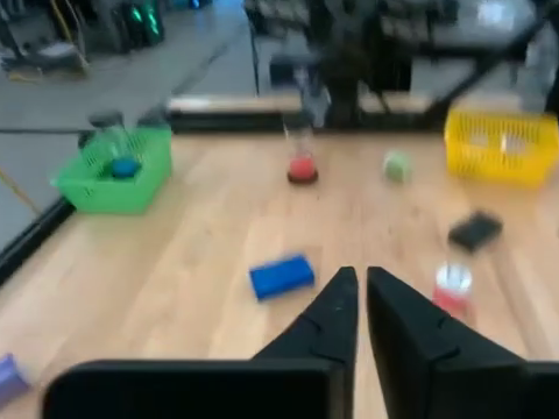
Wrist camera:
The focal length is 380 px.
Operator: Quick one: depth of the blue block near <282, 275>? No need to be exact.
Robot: approx. 39cm
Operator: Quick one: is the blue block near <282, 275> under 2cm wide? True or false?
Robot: false
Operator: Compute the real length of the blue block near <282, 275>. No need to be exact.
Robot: approx. 6cm
